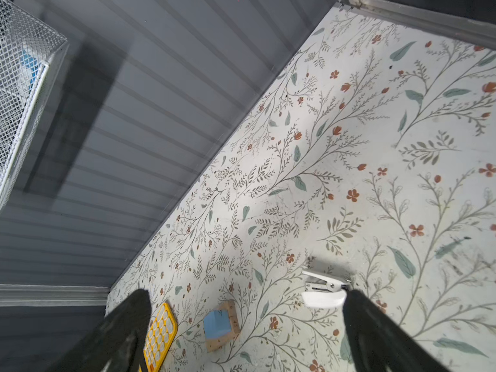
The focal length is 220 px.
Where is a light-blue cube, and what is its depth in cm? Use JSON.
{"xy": [216, 321], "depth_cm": 34.8}
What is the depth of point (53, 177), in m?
0.524
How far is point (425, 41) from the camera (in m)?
0.294
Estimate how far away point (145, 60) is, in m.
0.431
